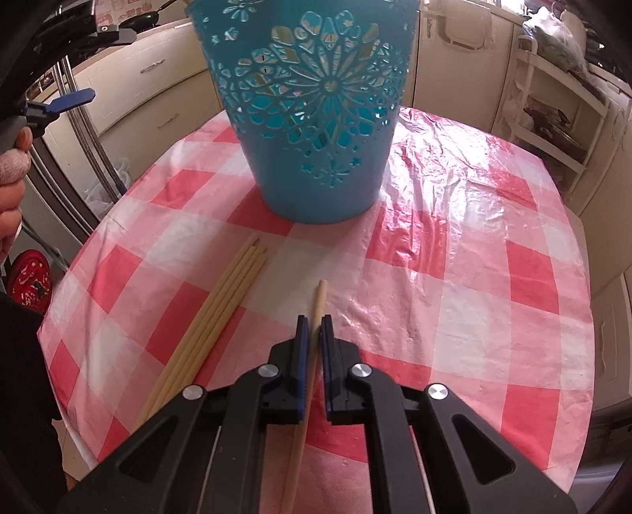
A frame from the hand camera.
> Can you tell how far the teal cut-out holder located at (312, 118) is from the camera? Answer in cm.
I'd say 10.6 centimeters.
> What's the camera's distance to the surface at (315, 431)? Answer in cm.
The depth is 10.2 centimeters.
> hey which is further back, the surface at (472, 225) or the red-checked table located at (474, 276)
Looks like the surface at (472, 225).
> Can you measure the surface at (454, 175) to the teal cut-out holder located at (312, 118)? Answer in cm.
Roughly 17.2 centimeters.
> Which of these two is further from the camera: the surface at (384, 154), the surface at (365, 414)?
The surface at (384, 154), it's more distant.
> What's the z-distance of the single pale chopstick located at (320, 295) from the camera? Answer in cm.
It's 14.5 centimeters away.
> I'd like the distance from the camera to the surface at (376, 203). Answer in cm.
The camera is 18.8 centimeters from the surface at (376, 203).
